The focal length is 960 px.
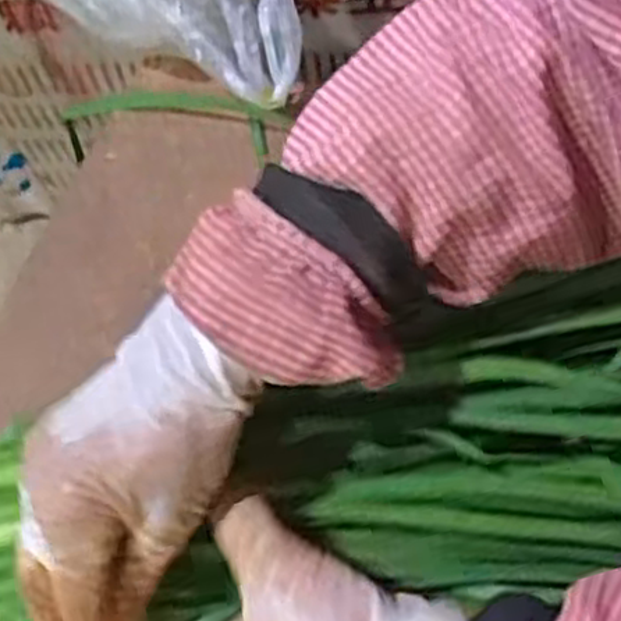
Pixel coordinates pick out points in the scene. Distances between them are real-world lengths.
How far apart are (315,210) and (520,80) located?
0.09 metres

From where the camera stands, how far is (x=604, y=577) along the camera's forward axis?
0.31m

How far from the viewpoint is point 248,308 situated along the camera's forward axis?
0.34 meters

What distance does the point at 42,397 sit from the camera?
0.53 m

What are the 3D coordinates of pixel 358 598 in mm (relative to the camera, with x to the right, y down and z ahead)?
(16, 98, 333)

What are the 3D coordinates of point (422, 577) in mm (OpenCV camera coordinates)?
(47, 110, 403)

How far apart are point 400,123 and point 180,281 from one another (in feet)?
0.32

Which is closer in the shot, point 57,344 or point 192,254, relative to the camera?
point 192,254

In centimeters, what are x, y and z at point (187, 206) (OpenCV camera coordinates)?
(-7.2, -6.1, 56.5)

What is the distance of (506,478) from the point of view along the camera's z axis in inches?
16.62

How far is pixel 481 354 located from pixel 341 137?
128 mm

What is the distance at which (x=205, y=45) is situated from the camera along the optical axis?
57.2cm

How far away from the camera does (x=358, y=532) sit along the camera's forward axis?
407 mm

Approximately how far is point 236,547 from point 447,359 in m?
0.13

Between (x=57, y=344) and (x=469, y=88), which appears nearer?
(x=469, y=88)

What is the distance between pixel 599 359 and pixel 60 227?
1.036ft

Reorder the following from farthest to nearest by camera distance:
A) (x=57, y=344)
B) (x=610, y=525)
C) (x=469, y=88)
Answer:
1. (x=57, y=344)
2. (x=610, y=525)
3. (x=469, y=88)

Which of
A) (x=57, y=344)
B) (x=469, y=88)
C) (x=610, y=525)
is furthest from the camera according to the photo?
(x=57, y=344)

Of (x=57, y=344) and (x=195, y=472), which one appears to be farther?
(x=57, y=344)

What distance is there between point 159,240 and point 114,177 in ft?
0.19

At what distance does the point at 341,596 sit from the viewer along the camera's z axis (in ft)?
1.09

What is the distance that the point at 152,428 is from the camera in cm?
33.9

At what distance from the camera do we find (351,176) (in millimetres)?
344
